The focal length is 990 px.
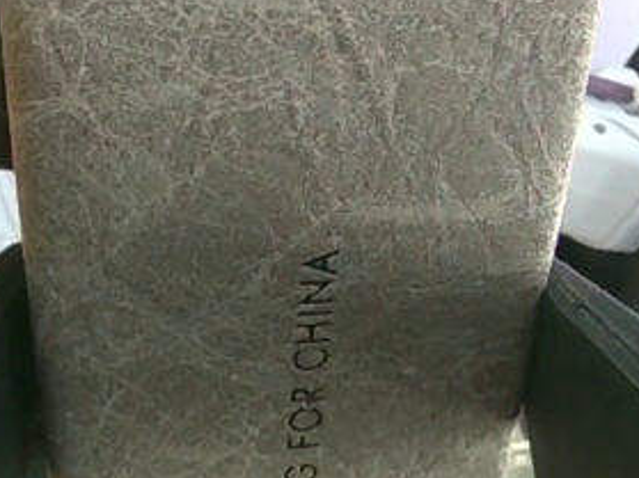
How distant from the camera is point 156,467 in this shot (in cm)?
12.7

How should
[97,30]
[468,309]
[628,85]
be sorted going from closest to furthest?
[97,30] → [468,309] → [628,85]

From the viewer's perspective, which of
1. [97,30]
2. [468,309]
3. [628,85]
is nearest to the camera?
[97,30]

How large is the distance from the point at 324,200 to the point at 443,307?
21 millimetres

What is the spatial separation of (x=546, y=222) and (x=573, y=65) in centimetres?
2.0

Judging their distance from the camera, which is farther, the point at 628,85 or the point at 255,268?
the point at 628,85

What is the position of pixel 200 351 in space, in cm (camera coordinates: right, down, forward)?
(-1.4, 1.3, 11.9)

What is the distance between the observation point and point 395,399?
0.416 ft

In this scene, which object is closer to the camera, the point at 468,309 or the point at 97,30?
the point at 97,30

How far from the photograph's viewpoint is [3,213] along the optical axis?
76.4 cm

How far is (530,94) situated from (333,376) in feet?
0.138

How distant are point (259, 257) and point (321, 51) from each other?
26 mm

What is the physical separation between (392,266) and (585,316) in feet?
0.074

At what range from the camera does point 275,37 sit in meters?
0.100

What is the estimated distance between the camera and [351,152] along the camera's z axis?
0.108 meters

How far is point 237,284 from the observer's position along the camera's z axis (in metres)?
0.115

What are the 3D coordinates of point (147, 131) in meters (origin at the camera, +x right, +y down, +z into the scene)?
(-0.018, -0.011, 0.104)

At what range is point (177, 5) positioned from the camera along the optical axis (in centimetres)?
9.7

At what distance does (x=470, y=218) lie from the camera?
11.5 cm

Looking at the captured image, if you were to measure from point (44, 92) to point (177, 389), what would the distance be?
0.041 m

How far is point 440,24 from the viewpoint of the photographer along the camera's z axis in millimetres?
102

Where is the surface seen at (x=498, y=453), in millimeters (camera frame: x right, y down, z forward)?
(23, 28, 133)
